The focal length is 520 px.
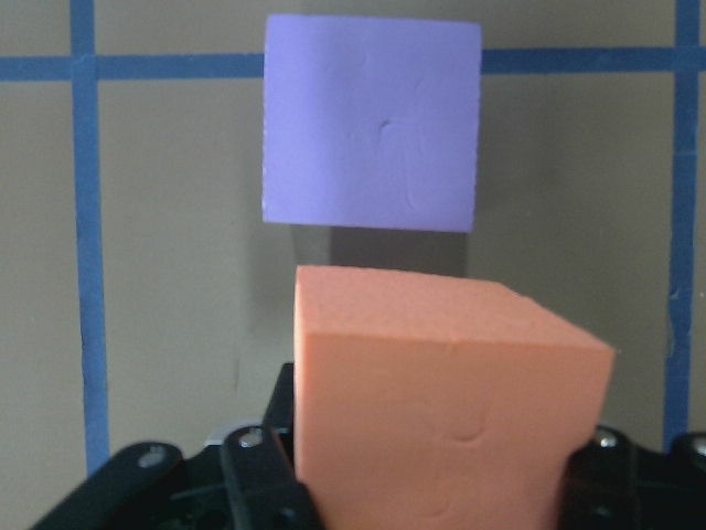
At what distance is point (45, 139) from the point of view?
205 millimetres

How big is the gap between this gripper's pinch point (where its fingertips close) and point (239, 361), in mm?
80

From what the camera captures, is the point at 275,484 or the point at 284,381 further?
the point at 284,381

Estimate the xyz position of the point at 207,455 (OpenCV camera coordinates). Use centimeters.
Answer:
(-3.1, 3.9, 10.5)

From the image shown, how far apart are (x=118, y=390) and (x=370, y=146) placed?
0.15 m

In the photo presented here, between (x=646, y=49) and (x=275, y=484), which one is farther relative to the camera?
(x=646, y=49)

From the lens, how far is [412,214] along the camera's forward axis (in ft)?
0.48

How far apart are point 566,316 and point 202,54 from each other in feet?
0.58

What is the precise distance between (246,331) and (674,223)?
177 mm

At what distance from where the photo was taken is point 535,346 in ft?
0.30

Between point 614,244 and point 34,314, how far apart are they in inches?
9.32

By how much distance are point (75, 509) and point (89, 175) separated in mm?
154

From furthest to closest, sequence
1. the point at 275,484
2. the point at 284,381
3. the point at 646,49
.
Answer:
the point at 646,49, the point at 284,381, the point at 275,484

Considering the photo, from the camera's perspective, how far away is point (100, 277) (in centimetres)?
20.8

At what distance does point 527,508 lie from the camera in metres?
0.08

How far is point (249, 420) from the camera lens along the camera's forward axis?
21.2 centimetres

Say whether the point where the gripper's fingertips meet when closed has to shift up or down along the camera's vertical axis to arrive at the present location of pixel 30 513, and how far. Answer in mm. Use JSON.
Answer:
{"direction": "down", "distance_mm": 67}

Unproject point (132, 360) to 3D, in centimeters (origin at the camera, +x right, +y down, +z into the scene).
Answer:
(-9.4, 4.0, 21.1)

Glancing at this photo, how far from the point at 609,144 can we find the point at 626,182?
1.7cm

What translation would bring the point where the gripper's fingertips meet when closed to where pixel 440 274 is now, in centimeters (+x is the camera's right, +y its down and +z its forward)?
(2.0, -3.4, 4.8)

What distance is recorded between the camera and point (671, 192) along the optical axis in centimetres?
20.5

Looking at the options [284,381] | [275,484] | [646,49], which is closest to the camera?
[275,484]

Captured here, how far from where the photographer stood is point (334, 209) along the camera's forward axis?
14.7 centimetres

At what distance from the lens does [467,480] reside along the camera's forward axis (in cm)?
9.5

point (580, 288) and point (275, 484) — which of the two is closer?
point (275, 484)

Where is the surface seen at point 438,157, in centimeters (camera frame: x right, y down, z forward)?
(2.2, -3.0, 14.6)

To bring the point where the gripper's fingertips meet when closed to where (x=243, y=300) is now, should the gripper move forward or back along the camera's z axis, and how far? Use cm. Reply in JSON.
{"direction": "forward", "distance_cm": 4.9}
